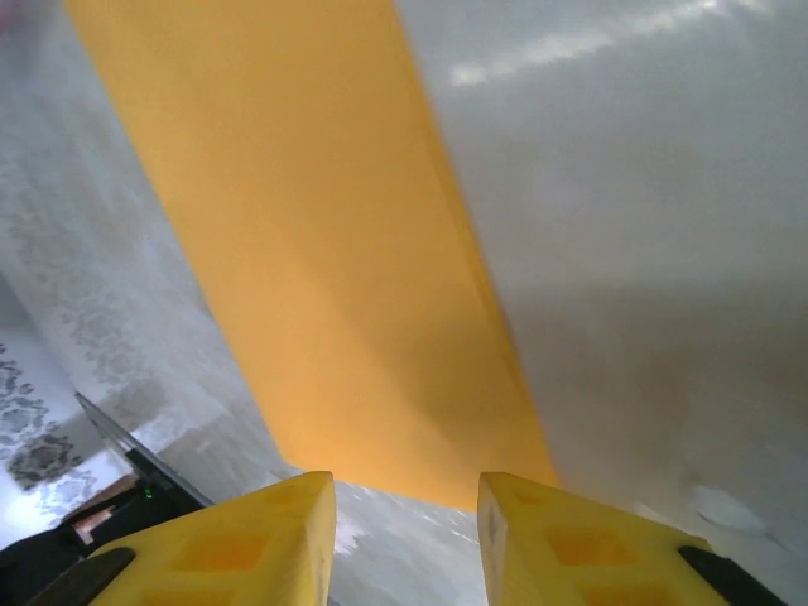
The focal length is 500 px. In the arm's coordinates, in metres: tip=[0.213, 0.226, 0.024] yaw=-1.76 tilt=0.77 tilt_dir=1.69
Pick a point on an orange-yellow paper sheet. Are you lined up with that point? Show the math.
Orange-yellow paper sheet: at (275, 116)
Spot straight below the gripper: (455, 448)
Offset right in the picture ~ -0.044 m
Offset up in the picture ~ 0.058 m
Picture right, in the arm's axes = (cos(yaw), sin(yaw)) = (cos(-1.76), sin(-1.76)) = (-0.188, -0.982)
Picture up, in the arm's axes = (-sin(yaw), cos(yaw)) = (0.982, -0.188)
Move = offset right * picture right + offset up * picture up = -0.044 * (-0.188, -0.982) + 0.058 * (0.982, -0.188) = (0.065, 0.032) m
Target = tip + move = (0.213, 0.226) + (0.065, 0.032) = (0.278, 0.258) m
Distance to move = sqrt(0.065**2 + 0.032**2) = 0.072 m
Lined up (within 0.02 m)? 0.072 >= 0.02, so no
